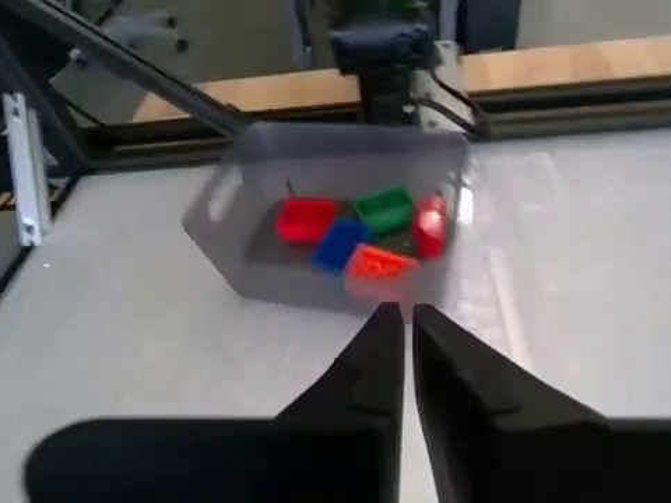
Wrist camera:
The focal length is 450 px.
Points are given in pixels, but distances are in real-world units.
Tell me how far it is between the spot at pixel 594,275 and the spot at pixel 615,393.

3.7 in

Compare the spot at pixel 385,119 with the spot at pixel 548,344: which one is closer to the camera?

The spot at pixel 548,344

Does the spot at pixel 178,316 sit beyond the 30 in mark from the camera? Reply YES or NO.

NO

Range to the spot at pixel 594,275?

13.4 in

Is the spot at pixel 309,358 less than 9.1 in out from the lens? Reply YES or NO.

NO

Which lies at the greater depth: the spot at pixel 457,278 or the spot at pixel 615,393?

The spot at pixel 457,278

